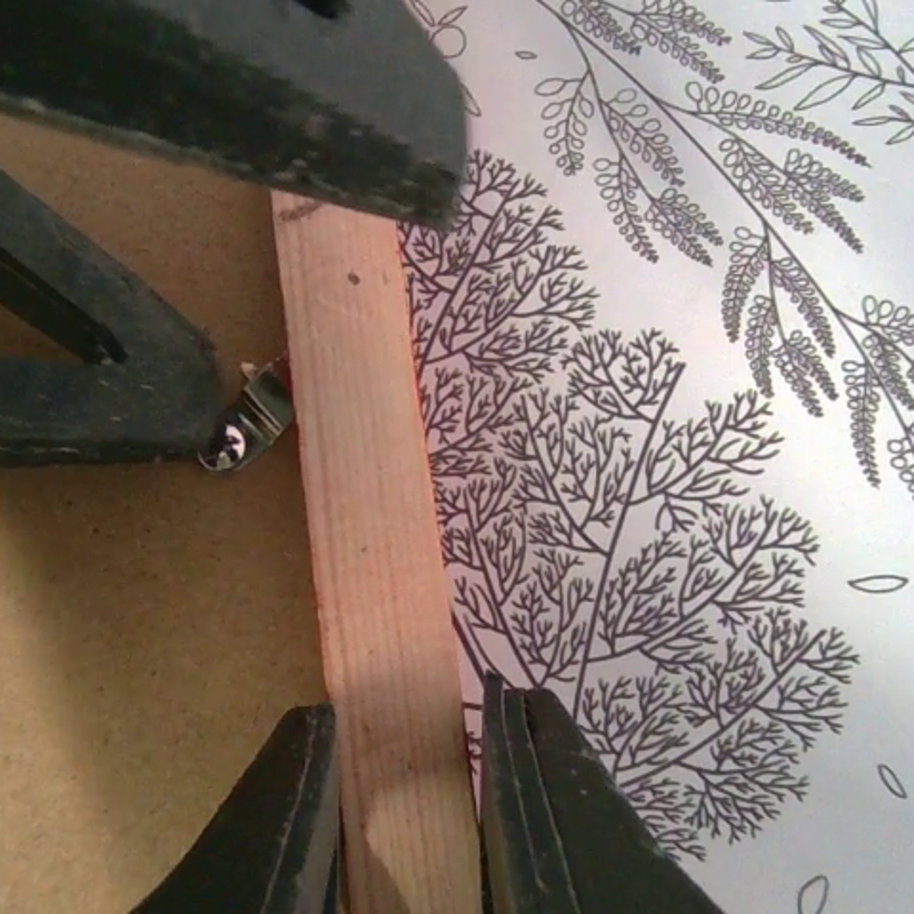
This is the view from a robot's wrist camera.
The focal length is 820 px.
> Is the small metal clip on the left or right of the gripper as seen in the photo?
left
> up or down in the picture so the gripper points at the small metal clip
up
